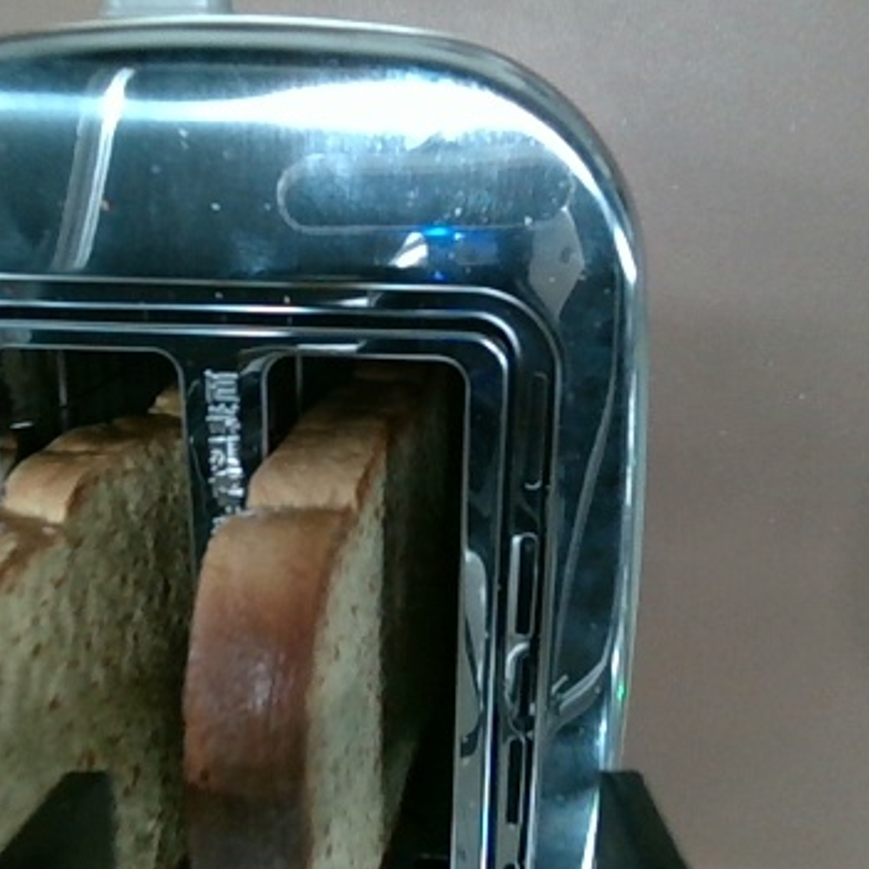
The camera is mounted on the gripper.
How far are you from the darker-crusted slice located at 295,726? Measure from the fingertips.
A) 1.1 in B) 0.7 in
A) 1.1 in
